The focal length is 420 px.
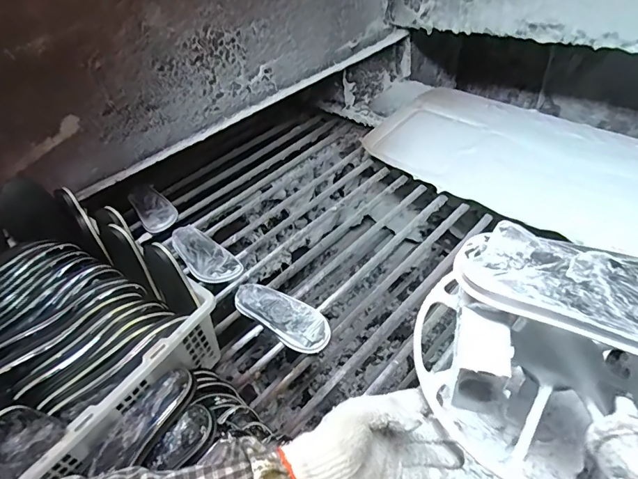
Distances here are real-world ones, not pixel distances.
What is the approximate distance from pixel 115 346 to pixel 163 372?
0.078 meters

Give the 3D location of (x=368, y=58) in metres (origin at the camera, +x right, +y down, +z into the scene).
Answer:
(0.162, -0.599, 1.383)

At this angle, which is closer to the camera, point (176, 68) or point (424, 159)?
point (176, 68)

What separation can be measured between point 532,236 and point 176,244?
2.765 feet

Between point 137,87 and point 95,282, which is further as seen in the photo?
point 137,87

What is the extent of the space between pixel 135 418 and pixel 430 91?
4.282ft

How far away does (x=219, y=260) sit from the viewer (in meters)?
0.979

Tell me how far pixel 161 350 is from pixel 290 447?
304 millimetres

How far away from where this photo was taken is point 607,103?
1.500 metres

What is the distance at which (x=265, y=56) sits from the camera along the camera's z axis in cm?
110.4

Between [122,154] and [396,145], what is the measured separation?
0.730 m

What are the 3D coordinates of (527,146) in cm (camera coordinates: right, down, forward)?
(56.1, -25.0, 112.6)

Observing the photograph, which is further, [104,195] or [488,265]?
[104,195]

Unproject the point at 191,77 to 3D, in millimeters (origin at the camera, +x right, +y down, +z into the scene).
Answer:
(-301, -381, 985)

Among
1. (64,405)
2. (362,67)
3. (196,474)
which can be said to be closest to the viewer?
(196,474)

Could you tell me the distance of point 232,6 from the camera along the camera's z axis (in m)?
0.991

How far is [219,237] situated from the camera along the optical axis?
1131mm

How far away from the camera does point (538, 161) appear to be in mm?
1079

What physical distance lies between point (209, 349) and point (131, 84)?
0.595m

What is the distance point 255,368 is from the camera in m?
0.792

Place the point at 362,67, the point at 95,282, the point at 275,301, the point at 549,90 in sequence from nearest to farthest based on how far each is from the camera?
the point at 95,282
the point at 275,301
the point at 362,67
the point at 549,90

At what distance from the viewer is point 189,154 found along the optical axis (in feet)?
4.387

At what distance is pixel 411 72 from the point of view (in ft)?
5.061
